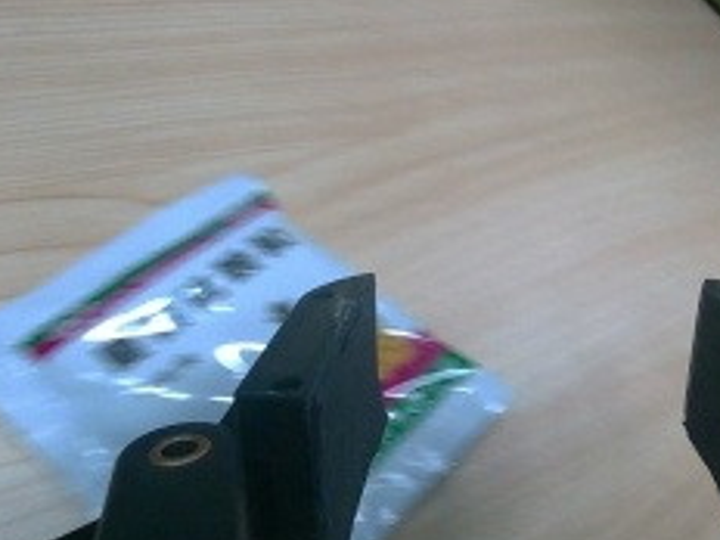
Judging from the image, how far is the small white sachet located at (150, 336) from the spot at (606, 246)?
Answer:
112mm or so.
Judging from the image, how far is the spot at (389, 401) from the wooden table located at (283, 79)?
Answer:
101mm or so.
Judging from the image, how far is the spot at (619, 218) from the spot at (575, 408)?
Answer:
61mm or so.
